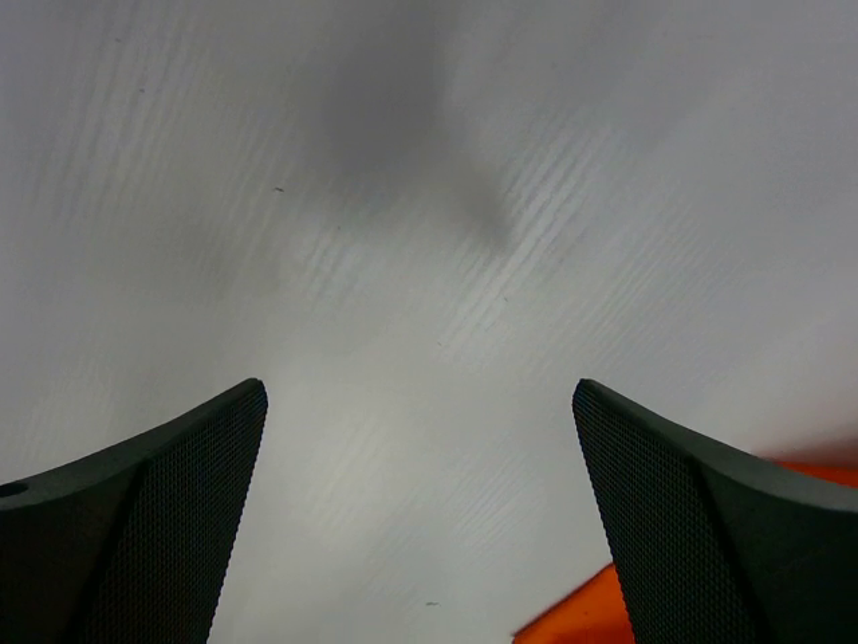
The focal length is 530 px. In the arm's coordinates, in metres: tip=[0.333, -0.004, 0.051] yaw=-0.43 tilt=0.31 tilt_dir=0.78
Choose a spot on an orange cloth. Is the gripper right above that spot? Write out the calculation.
Orange cloth: pixel (591, 616)
Spot straight below the gripper: (406, 316)
Gap right in the picture ≈ 0.110 m
Gap up in the picture ≈ -0.227 m
Picture right, in the arm's axes = (cos(yaw), sin(yaw)) = (cos(-0.43), sin(-0.43)) = (0.909, -0.417)
Picture up, in the arm's axes = (-sin(yaw), cos(yaw)) = (0.417, 0.909)
Move = gap right · picture right + gap up · picture up = 0.110 · (0.909, -0.417) + (-0.227) · (0.417, 0.909) = (0.005, -0.252) m
Goal = tip + move = (0.333, -0.004) + (0.005, -0.252) = (0.338, -0.256) m
Distance to move = √(0.005² + (-0.252)²) = 0.252 m
Lined up (within 0.02 m)? 0.252 ≥ 0.02, so no
